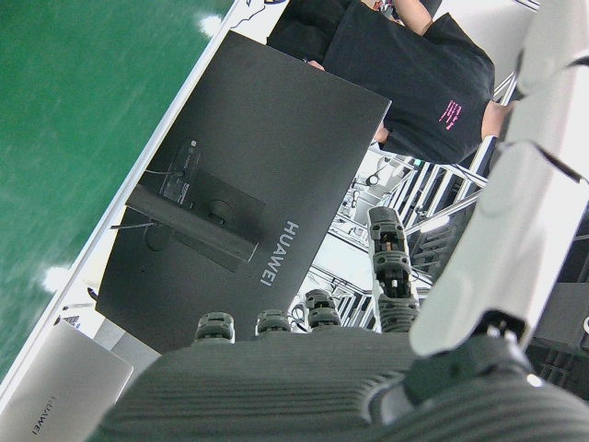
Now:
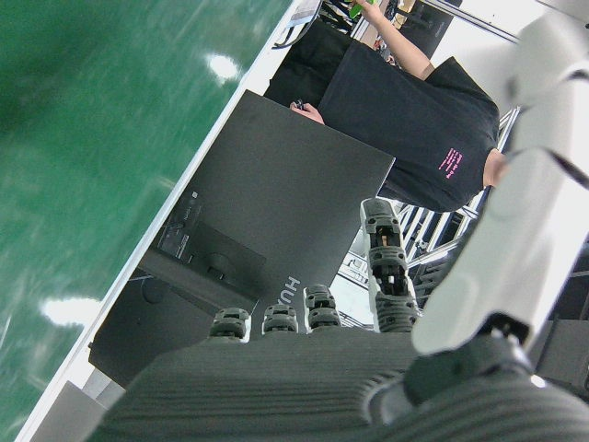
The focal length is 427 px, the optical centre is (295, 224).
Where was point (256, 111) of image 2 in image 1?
[251, 58]
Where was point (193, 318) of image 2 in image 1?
[196, 265]
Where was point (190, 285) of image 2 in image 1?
[192, 229]
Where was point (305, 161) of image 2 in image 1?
[302, 106]
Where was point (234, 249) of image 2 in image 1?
[233, 196]
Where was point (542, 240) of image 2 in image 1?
on the gripper
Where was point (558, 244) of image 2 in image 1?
on the gripper
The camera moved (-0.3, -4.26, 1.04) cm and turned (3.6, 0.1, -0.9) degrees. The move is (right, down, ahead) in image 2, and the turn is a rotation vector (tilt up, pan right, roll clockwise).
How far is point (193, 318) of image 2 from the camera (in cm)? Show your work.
Same point in image 1: (196, 265)
Lens distortion: small
With the camera's turn undone = (196, 265) rotated by (-3.6, -0.1, 0.9) degrees = (194, 291)
Shift in y = 291 − 318 = -27 px
Pixels from centre = 291 − 224 = 67 px
Depth = (focal length × move down − pixels from centre × move ahead) ÷ shift = (427 × (-4.26) − 67 × 1.04) ÷ (-27) = (-1819.02 − 69.68) ÷ (-27) = -1888.7 ÷ (-27) = 70.0 cm
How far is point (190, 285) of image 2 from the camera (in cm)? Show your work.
Same point in image 1: (192, 229)
Lens distortion: small
With the camera's turn undone = (192, 229) rotated by (-3.6, -0.1, 0.9) degrees = (191, 254)
Shift in y = 254 − 285 = -31 px
Pixels from centre = 254 − 224 = 30 px
Depth = (focal length × move down − pixels from centre × move ahead) ÷ shift = (427 × (-4.26) − 30 × 1.04) ÷ (-31) = (-1819.02 − 31.2) ÷ (-31) = -1850.22 ÷ (-31) = 59.7 cm
